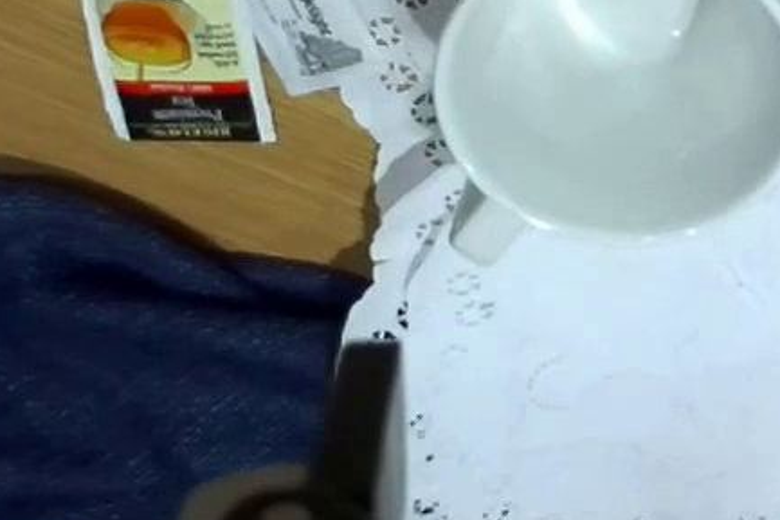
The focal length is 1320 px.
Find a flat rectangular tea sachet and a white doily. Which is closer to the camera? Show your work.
Flat rectangular tea sachet: pixel (173, 63), depth ≈ 44.6 cm
White doily: pixel (716, 398), depth ≈ 51.4 cm
Depths: 44.6 < 51.4
Answer: flat rectangular tea sachet
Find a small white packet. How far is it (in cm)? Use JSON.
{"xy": [290, 11], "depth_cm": 42.7}
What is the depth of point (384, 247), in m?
0.465
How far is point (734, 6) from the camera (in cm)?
37.6
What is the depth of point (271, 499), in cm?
11.6
